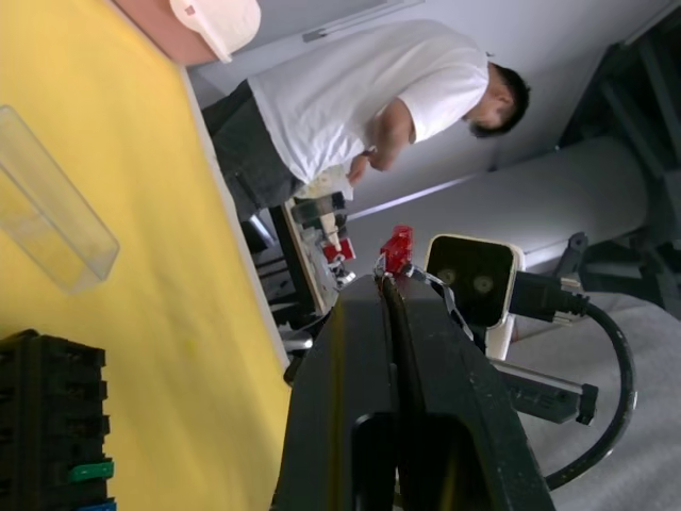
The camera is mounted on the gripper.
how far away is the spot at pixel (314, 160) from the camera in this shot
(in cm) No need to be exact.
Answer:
Approx. 117cm.
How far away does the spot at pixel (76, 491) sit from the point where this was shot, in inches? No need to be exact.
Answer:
Approx. 6in.
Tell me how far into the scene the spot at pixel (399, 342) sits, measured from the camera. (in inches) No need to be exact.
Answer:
Approx. 3in.
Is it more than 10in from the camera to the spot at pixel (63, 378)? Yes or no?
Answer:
No.
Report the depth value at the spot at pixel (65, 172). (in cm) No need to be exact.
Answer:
Approx. 25cm.
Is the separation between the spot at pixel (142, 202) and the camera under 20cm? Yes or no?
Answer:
No.
